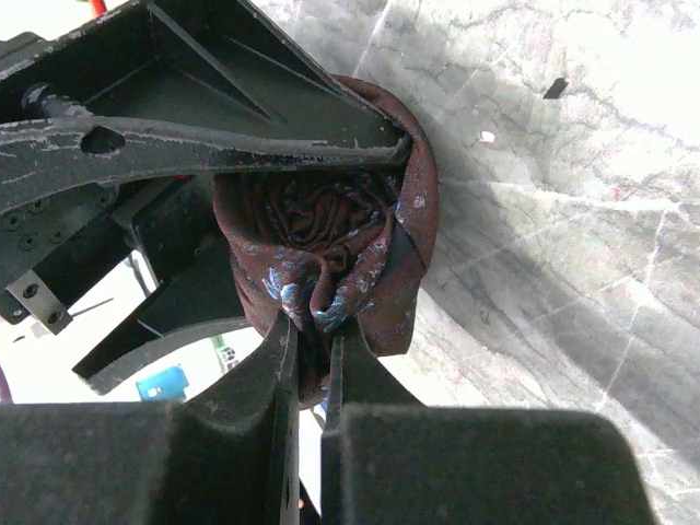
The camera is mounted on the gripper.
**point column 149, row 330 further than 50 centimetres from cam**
no

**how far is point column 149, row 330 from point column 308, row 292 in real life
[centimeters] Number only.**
10.7

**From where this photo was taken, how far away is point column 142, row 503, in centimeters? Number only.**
2.9

